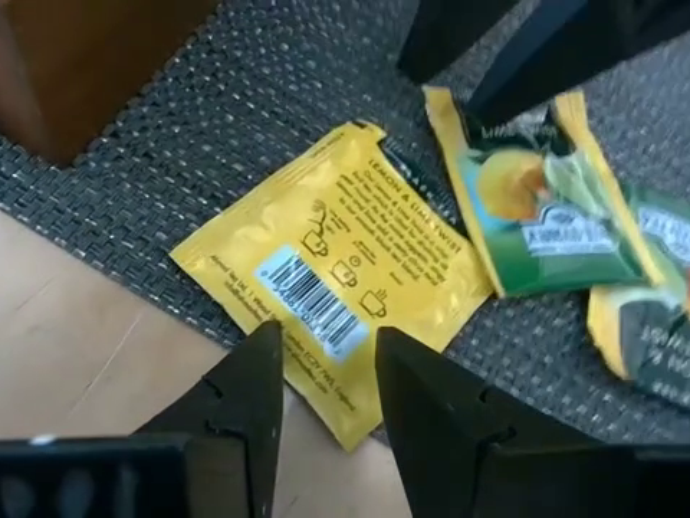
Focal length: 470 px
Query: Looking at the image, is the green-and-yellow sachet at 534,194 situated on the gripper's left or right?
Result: right
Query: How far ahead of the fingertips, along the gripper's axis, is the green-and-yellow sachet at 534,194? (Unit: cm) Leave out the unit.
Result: 4.9
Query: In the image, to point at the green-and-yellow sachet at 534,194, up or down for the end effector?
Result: up
